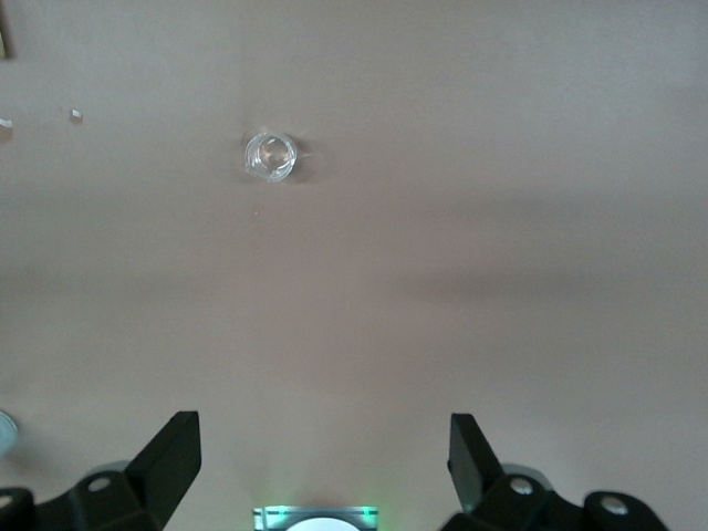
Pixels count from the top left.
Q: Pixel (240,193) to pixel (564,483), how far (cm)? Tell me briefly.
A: Measured in 3D, the distance from pixel (240,193) to pixel (564,483) is 64.5 centimeters.
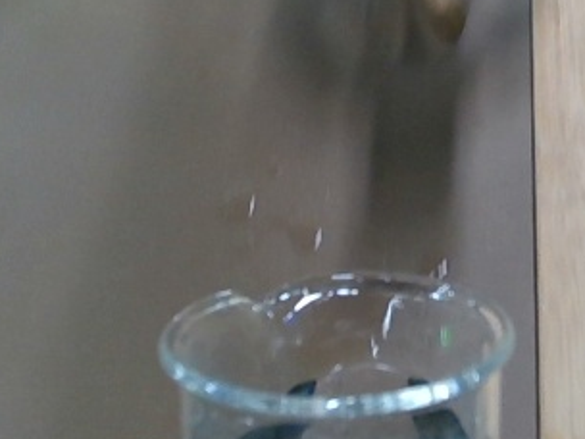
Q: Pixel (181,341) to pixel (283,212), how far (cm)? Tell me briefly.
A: Measured in 3D, the distance from pixel (181,341) to pixel (283,212) is 11.1 centimeters.
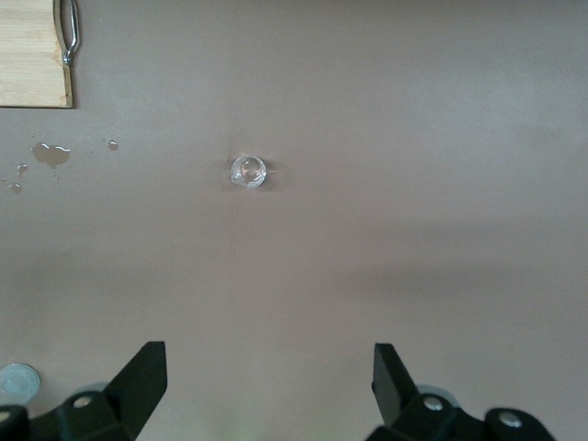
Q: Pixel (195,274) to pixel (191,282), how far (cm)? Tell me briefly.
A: Measured in 3D, the distance from pixel (195,274) to pixel (191,282) is 1.7 centimeters.
